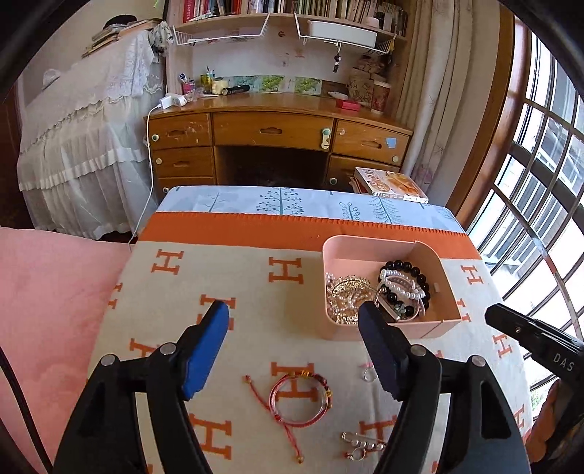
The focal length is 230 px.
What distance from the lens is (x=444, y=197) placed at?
781 millimetres

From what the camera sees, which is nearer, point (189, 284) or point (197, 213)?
point (189, 284)

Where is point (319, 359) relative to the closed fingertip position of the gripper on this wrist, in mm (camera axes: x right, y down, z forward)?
(31, 88, 92)

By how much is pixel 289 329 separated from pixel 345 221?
0.219 metres

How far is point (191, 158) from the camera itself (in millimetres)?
894

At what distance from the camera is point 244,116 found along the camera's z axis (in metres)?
0.770

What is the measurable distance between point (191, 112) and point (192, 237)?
0.723 meters

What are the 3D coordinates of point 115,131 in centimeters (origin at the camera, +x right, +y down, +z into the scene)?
(-79.8, -53.2, 68.7)

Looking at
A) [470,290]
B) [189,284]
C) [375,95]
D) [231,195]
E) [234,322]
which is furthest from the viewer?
[375,95]

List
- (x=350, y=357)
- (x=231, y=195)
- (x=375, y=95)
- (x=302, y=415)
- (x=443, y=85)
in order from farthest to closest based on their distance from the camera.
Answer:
1. (x=375, y=95)
2. (x=443, y=85)
3. (x=231, y=195)
4. (x=350, y=357)
5. (x=302, y=415)

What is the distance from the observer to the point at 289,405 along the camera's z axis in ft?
0.610

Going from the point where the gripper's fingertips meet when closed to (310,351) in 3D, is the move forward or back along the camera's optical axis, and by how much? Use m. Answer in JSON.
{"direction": "forward", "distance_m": 0.098}

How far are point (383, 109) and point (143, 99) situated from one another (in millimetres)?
1196

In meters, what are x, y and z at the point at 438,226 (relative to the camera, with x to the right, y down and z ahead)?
(0.320, -0.046, 0.410)

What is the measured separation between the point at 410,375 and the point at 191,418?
0.217m

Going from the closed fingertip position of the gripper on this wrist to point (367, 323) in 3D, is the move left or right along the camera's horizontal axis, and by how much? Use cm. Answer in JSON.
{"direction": "right", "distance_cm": 3.7}

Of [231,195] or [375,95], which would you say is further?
[375,95]

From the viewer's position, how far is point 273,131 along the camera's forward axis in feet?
2.678

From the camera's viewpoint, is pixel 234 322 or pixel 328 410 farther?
pixel 234 322

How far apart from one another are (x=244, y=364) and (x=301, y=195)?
327mm

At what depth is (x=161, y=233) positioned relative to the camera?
333 mm

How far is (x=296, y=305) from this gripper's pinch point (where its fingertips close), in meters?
0.144

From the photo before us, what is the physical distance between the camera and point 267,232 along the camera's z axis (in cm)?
35.4

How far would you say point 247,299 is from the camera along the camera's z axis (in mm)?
270

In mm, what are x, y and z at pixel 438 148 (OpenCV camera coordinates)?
(636, -426, 743)

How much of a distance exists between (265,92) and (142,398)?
140.9cm

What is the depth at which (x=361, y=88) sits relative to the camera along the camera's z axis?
949 mm
